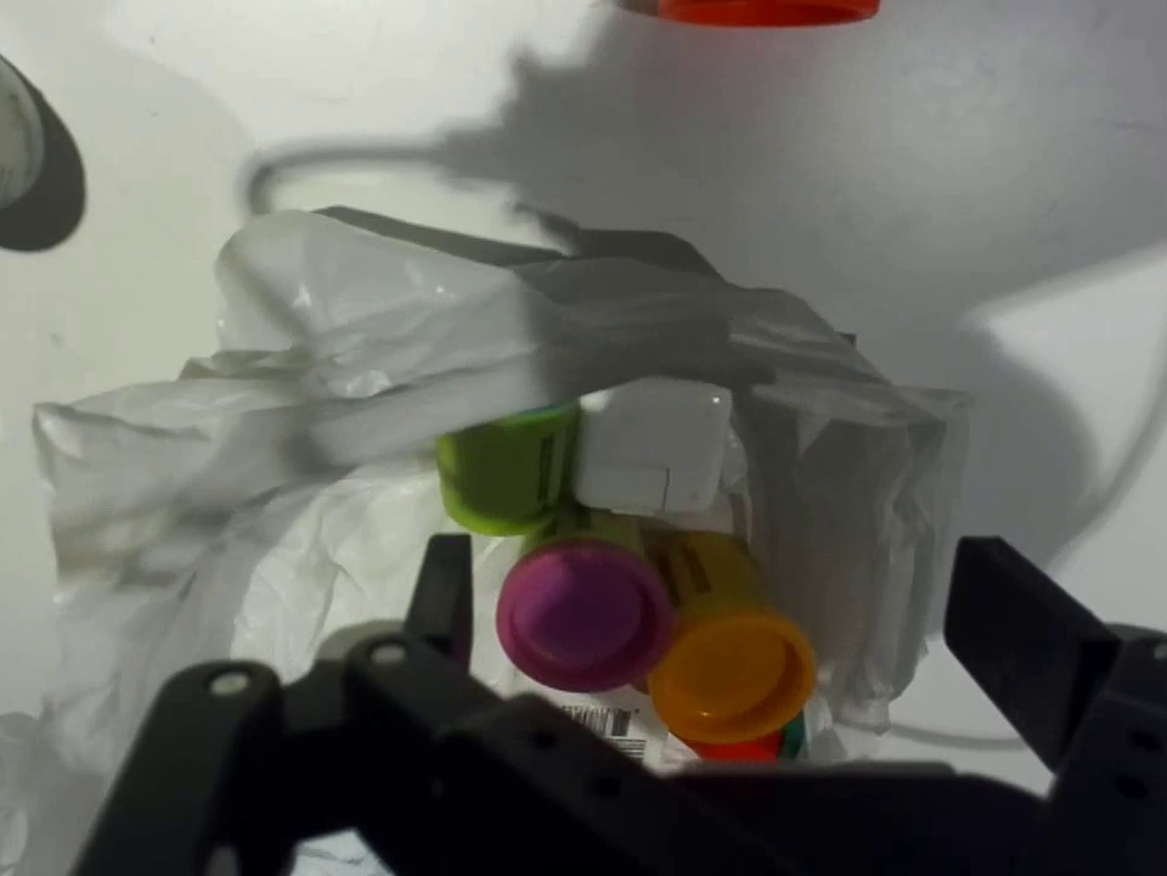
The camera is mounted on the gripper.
**Question:** Not the length, the width: how wide is the purple cup?
(1) 5.0 centimeters
(2) 10.2 centimeters
**Answer:** 1

**Question:** Estimate the distance between the camera and the purple cup.
(1) 13.3 centimeters
(2) 25.9 centimeters
(3) 98.7 centimeters
(4) 50.6 centimeters
**Answer:** 2

